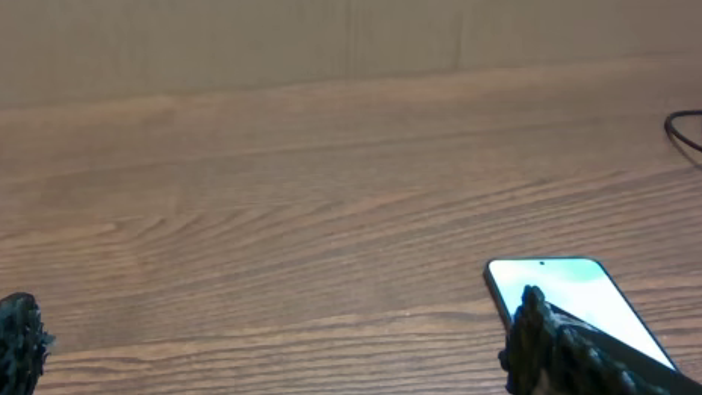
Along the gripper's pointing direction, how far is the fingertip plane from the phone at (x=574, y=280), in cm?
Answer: 17.1 cm.
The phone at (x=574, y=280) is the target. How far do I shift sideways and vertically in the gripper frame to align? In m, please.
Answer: 0.185 m to the right, 0.140 m down.
